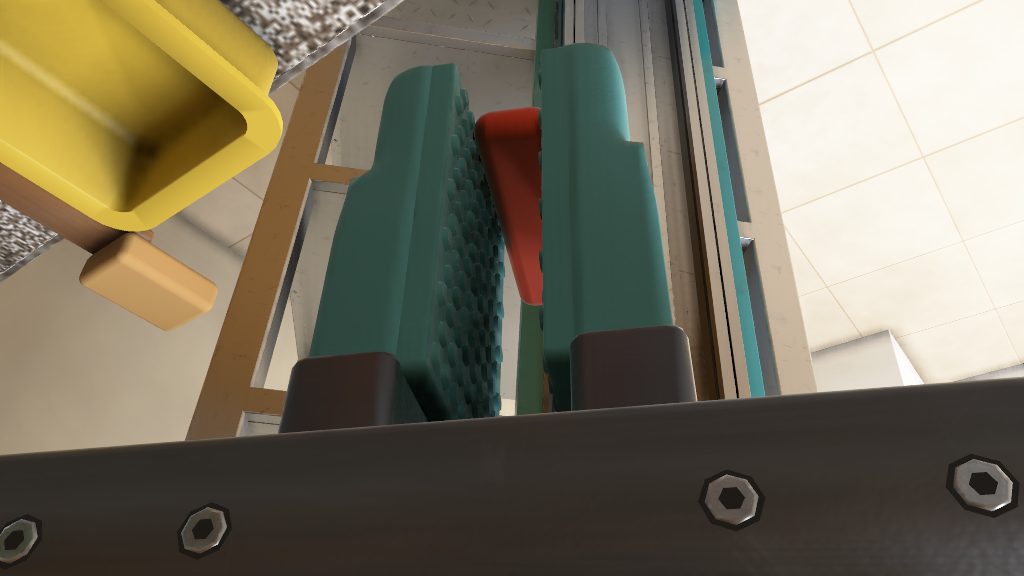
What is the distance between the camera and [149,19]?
0.283 meters

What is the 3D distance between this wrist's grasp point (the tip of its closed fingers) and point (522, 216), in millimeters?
11

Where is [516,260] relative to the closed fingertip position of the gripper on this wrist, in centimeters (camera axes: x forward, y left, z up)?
(1.3, 0.1, -1.7)

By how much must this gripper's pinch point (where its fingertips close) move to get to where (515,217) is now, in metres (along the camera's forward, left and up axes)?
(0.004, 0.001, -0.010)

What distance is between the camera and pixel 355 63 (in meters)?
1.005

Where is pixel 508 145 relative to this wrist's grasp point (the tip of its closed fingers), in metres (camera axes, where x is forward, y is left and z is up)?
(-0.008, 0.002, 0.000)

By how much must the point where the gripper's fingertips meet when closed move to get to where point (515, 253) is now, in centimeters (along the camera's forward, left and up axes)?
(1.1, 0.1, -1.6)

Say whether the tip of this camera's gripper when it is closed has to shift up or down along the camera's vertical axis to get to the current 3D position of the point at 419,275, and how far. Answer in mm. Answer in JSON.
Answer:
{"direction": "down", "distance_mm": 20}

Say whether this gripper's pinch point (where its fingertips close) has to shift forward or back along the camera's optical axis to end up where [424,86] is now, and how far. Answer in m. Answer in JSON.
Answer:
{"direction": "back", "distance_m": 0.017}

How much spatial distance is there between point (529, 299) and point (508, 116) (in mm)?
41

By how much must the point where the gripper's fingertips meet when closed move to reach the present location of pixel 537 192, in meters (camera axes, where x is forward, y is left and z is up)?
(-0.001, -0.003, -0.007)

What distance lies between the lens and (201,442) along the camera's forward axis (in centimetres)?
7.4

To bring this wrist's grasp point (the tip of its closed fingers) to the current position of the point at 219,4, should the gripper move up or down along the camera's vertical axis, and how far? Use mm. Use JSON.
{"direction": "up", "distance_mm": 91}

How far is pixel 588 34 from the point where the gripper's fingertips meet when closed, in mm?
931

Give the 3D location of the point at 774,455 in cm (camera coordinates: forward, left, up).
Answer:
(6.3, -2.0, -1.3)

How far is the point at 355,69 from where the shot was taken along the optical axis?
101.2cm

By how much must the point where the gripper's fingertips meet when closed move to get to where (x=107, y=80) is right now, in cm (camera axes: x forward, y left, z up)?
(22.9, 18.0, 7.0)

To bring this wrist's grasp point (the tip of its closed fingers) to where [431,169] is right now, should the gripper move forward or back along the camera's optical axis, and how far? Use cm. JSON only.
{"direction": "back", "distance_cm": 2.7}
